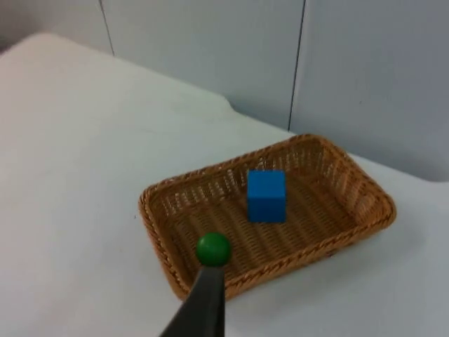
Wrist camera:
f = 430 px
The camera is 492 mm above the table.
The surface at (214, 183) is 44 mm above the table.
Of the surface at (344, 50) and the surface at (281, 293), the surface at (344, 50) is higher.
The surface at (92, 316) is 0 mm above the table.
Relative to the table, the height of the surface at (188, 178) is 61 mm.
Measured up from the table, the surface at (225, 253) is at 44 mm.
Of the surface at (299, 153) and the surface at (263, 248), the surface at (299, 153) is higher.
